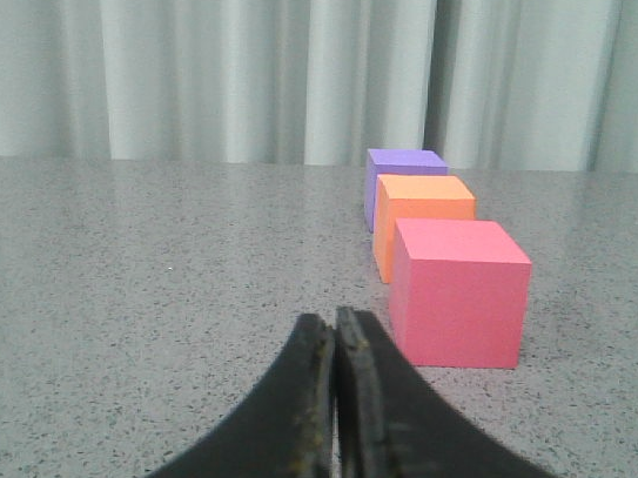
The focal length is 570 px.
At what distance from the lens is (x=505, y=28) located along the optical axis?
68.1 centimetres

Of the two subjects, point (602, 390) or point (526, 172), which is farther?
point (526, 172)

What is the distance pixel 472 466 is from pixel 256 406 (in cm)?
3.1

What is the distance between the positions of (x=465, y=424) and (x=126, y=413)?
0.217 metres

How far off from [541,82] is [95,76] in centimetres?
53.6

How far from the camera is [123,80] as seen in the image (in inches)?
26.14

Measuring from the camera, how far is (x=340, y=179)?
2.117ft

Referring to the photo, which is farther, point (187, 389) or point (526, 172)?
point (526, 172)

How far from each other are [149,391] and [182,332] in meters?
0.053

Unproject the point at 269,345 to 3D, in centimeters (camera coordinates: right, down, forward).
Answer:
(-2.7, 5.8, 31.6)

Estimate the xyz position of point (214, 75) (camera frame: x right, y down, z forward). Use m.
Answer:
(-0.123, -0.193, 0.680)

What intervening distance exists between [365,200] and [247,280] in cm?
16.8

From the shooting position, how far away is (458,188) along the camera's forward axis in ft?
1.304

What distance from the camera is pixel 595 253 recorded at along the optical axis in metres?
0.456

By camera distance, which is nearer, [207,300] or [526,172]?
[207,300]

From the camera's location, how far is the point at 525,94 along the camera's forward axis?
0.712 meters

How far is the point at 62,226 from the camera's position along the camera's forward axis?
0.476m

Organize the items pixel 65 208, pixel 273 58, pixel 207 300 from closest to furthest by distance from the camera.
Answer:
pixel 207 300 < pixel 65 208 < pixel 273 58

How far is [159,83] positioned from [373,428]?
0.669 meters

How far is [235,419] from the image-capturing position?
3.10 inches

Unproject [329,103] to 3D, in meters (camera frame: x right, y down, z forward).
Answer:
(0.013, -0.161, 0.682)

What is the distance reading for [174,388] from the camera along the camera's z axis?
0.278 m

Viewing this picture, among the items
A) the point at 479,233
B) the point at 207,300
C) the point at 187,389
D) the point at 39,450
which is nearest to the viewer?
the point at 39,450
